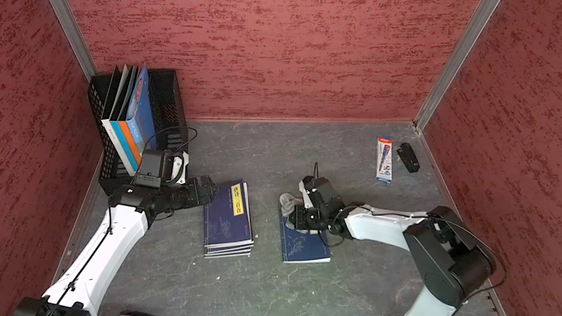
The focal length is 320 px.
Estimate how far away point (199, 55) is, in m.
1.04
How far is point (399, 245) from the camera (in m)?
0.57
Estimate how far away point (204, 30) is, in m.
0.97
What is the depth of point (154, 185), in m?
0.63
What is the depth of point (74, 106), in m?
0.97
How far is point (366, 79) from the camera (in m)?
1.11
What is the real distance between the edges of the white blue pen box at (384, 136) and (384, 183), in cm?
19.2
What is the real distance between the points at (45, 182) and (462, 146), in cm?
125.0
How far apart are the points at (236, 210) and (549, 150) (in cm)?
76.9
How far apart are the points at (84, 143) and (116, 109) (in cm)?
33.4
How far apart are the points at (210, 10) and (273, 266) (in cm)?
74.5
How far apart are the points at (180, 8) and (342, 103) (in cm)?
65.2
